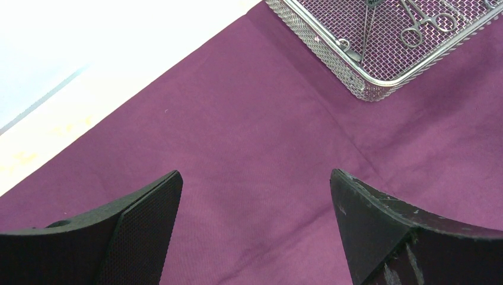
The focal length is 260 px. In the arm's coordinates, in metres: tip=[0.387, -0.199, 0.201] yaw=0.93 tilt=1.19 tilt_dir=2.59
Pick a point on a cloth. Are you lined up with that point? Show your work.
Cloth: at (248, 120)
Going straight down, the gripper lands at: (287, 201)
Gap right in the image ≈ -0.048 m
Gap up in the image ≈ 0.109 m
Image right, in the arm's axes = (cos(yaw), sin(yaw)) = (cos(0.93), sin(0.93)) = (0.598, 0.802)
Image up, in the arm's axes = (-sin(yaw), cos(yaw)) = (-0.802, 0.598)
Move = gap right × image right + gap up × image up = -0.048 × (0.598, 0.802) + 0.109 × (-0.802, 0.598) = (-0.116, 0.027) m
Goal = tip + move = (0.387, -0.199) + (-0.116, 0.027) = (0.271, -0.172) m
Distance to move = √((-0.116)² + 0.027²) = 0.119 m
Lined up (within 0.02 m)? 0.119 ≥ 0.02, so no
